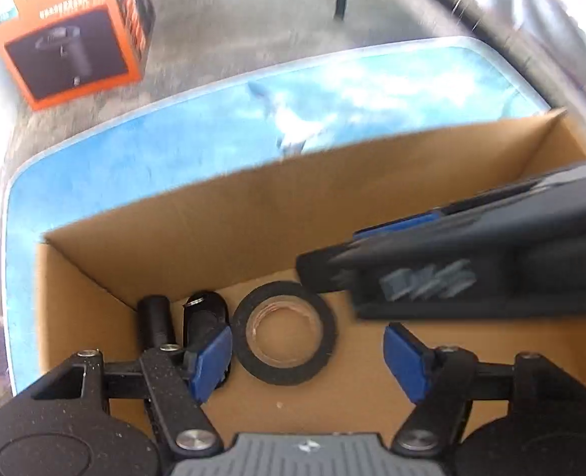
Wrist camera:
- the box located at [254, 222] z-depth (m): 0.203
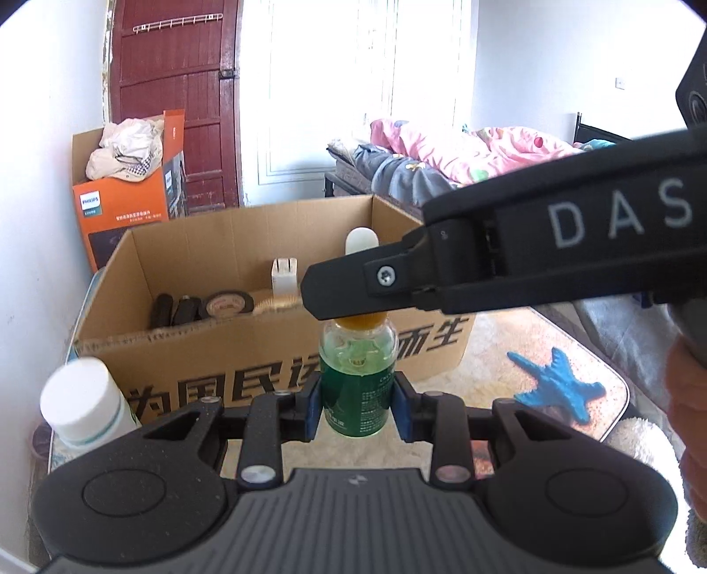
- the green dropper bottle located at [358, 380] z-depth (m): 0.113
